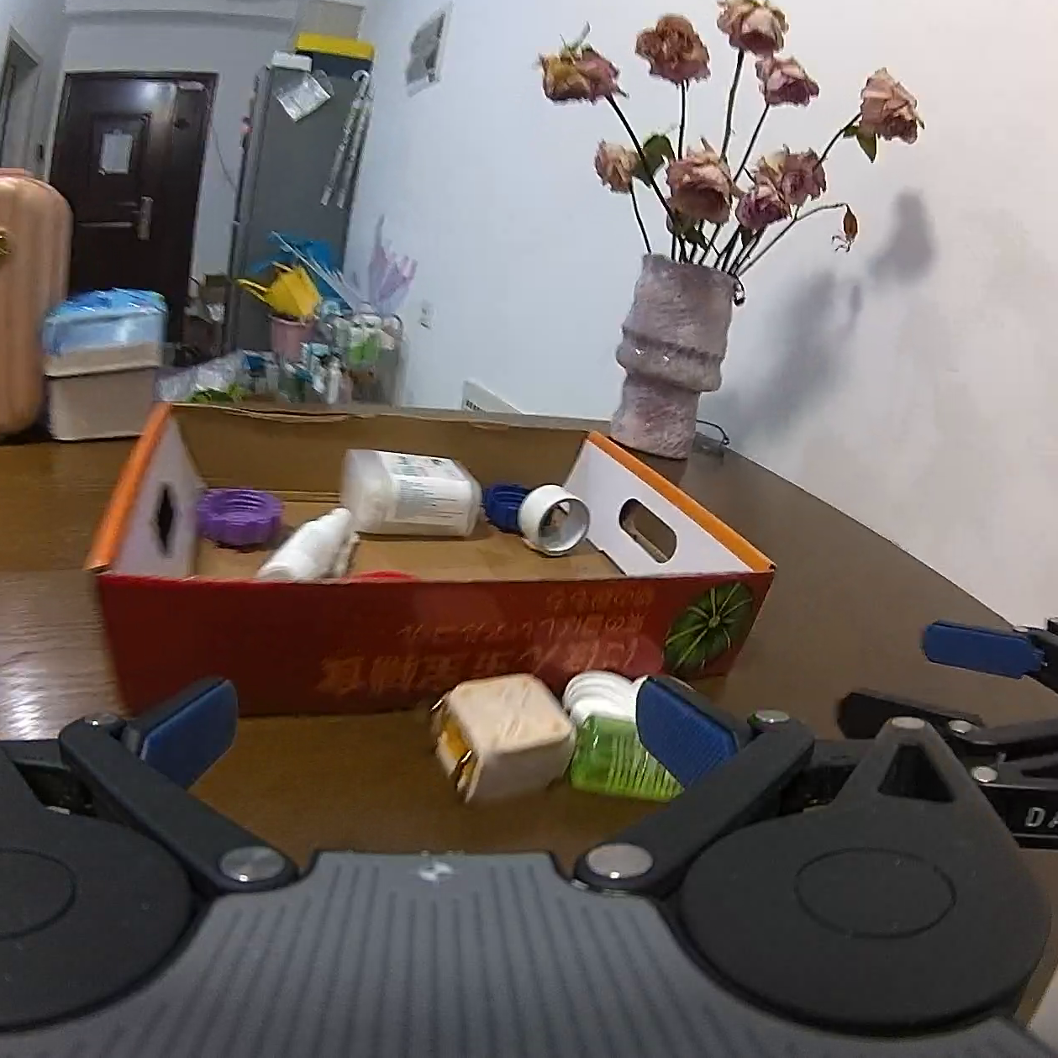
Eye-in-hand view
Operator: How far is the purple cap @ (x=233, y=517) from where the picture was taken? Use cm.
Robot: 36.6 centimeters
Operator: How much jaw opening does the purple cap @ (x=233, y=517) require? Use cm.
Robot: 5.2 centimeters
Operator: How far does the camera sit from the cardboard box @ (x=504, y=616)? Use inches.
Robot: 10.2 inches
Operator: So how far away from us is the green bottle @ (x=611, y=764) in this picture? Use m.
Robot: 0.234 meters
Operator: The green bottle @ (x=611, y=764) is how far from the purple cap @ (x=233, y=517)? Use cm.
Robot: 25.6 centimeters
